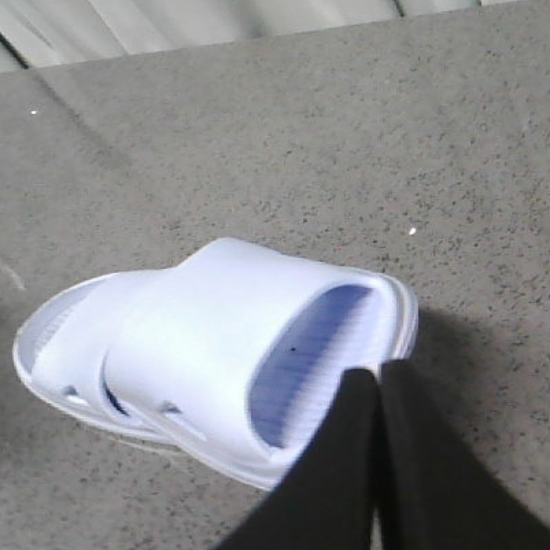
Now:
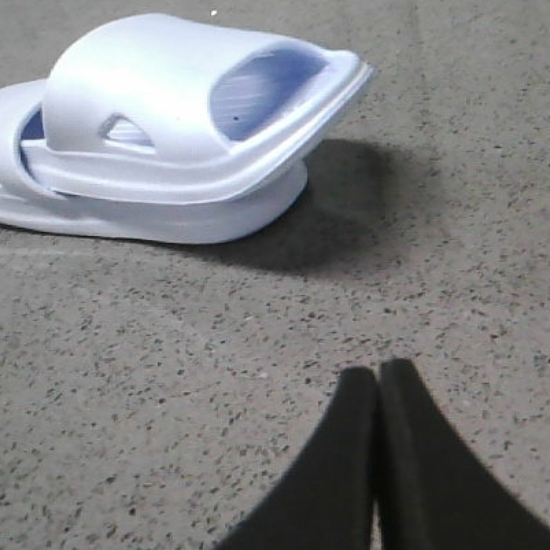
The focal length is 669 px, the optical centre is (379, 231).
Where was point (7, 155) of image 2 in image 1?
[97, 393]
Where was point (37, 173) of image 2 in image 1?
[125, 408]
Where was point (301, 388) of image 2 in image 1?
out of view
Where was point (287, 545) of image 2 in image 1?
on the gripper
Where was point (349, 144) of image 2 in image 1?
[423, 317]
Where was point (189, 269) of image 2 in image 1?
hidden
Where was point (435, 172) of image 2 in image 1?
[517, 365]
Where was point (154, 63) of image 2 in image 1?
[198, 346]
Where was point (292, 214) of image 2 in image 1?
hidden
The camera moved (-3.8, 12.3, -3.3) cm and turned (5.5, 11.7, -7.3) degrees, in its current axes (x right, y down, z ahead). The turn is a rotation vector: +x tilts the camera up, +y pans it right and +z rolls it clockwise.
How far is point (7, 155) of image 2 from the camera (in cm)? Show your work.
Same point in image 1: (97, 393)
Lens distortion: small
Corrected for the turn = (97, 393) rotated by (-5.5, -11.7, 7.3) degrees = (-120, 435)
Disparity in y = 435 - 155 = 280 px
Pixels from centre = 435 - 231 = 204 px
Depth = (focal length * move down - pixels from centre * move ahead) / disparity = (669 * 12.3 - 204 * (-3.3)) / 280 = (8228.7 - (-673.2)) / 280 = 8901.9 / 280 = 31.8 cm
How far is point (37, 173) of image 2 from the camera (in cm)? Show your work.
Same point in image 1: (125, 408)
Lens distortion: small
Corrected for the turn = (125, 408) rotated by (-5.5, -11.7, 7.3) degrees = (-87, 455)
Disparity in y = 455 - 173 = 282 px
Pixels from centre = 455 - 231 = 224 px
Depth = (focal length * move down - pixels from centre * move ahead) / disparity = (669 * 12.3 - 224 * (-3.3)) / 282 = (8228.7 - (-739.2)) / 282 = 8967.9 / 282 = 31.8 cm
